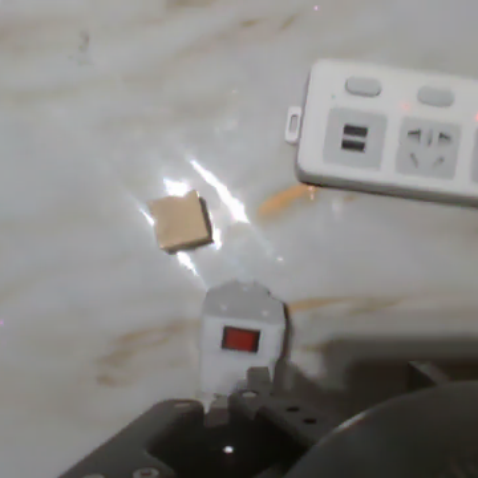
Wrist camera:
- Is the socket located at [429, 140]'s width bigger than 75 mm?
- no
